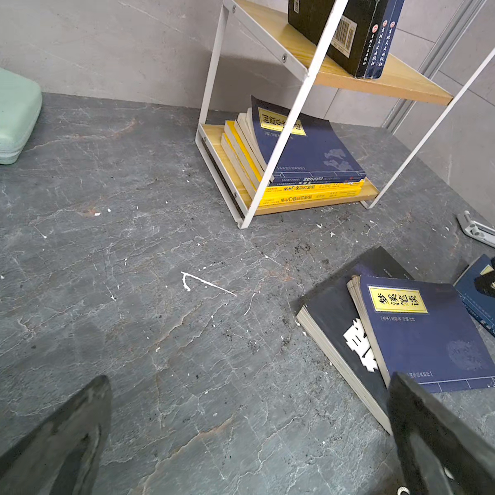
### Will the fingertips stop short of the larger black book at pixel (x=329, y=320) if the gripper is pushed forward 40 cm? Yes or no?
no

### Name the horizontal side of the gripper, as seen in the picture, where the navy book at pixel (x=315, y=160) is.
right

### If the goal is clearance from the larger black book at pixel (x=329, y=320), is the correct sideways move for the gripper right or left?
left

